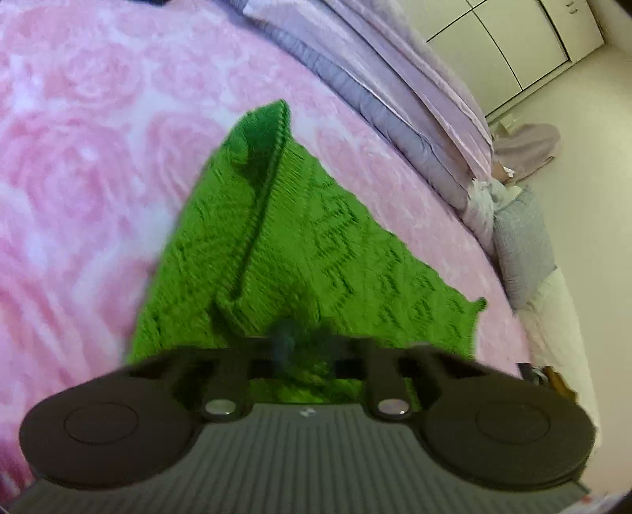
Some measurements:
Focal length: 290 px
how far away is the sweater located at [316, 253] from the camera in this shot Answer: 21.2 centimetres
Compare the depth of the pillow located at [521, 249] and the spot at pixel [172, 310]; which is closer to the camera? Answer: the spot at pixel [172, 310]
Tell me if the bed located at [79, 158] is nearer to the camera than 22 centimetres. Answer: yes
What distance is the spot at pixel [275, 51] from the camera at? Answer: 47.6 centimetres
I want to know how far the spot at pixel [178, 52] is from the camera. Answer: 27.3 centimetres
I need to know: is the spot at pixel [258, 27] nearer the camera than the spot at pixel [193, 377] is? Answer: no
